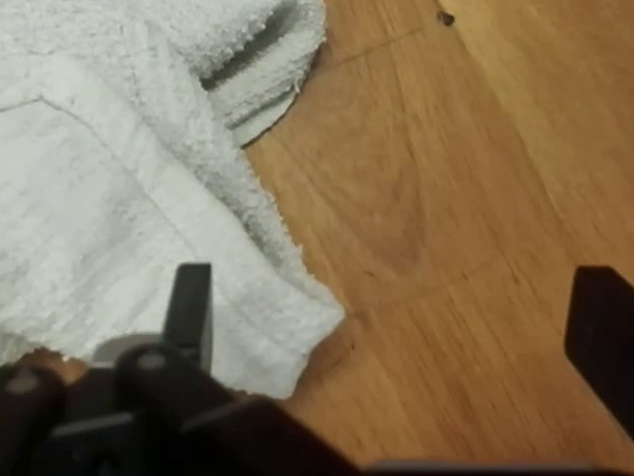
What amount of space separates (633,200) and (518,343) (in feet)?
0.203

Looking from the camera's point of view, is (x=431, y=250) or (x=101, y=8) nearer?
(x=101, y=8)

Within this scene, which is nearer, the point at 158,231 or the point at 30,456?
the point at 30,456

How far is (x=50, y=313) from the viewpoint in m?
0.188

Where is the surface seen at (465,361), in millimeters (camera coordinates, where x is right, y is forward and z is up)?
(45, 239, -38)

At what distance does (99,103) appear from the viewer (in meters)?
0.203

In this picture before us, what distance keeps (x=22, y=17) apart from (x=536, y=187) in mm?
169

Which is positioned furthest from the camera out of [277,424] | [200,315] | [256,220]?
[256,220]

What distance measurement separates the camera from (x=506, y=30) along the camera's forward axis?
26.0 centimetres

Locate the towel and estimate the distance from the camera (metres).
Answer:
(7, 129), 0.200 metres

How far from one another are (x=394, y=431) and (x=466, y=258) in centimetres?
5.8

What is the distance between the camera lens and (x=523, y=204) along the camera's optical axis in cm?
25.0

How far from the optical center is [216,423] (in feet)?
0.315

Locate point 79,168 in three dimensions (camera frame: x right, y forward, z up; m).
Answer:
(-0.065, 0.199, 0.019)

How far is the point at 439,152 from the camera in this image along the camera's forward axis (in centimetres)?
25.0

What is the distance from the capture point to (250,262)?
0.647 feet

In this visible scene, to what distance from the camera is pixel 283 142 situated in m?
0.245

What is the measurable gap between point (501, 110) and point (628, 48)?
2.01 inches
